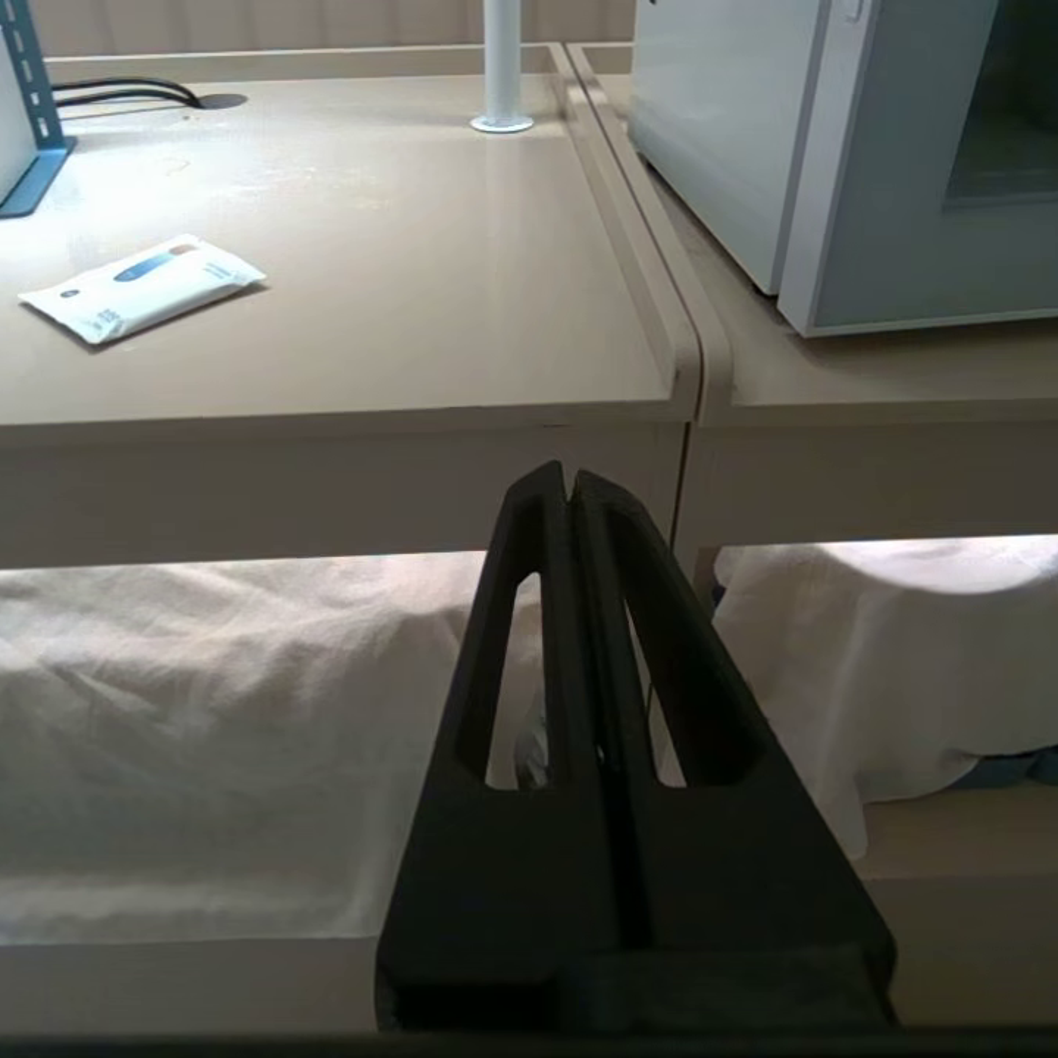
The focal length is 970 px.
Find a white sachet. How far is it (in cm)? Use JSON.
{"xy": [143, 285], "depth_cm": 60.2}
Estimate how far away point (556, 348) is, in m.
0.543
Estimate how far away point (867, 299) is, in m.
0.516
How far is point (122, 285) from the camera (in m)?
0.603
